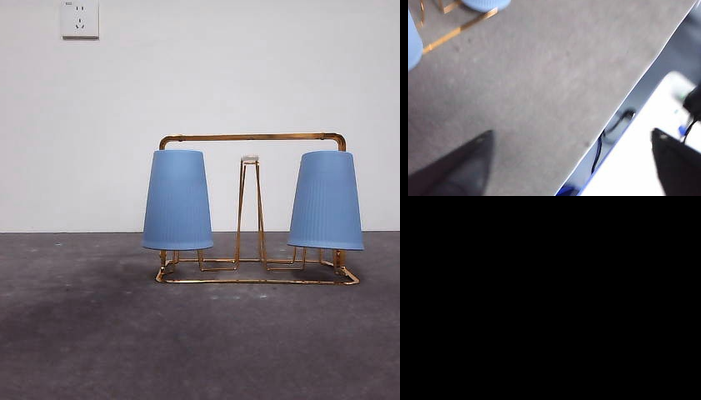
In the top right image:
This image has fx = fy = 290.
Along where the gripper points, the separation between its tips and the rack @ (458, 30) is 35.6 centimeters.
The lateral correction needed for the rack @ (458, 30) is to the left.
